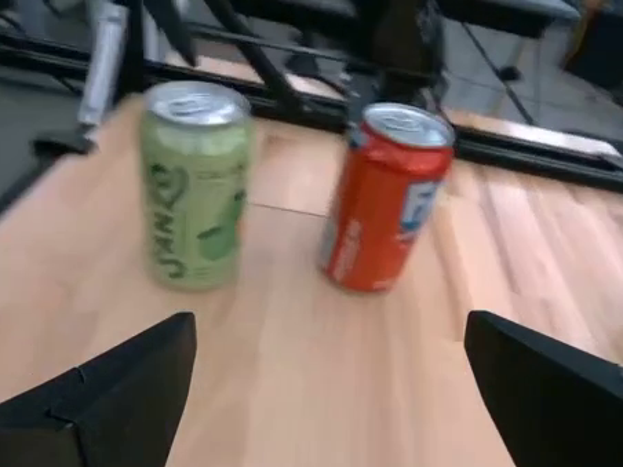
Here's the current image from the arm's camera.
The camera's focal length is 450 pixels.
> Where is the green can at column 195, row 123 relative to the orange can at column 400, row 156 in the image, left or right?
left
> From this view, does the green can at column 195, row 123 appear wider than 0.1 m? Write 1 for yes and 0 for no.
0
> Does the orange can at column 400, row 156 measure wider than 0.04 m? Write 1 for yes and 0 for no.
1
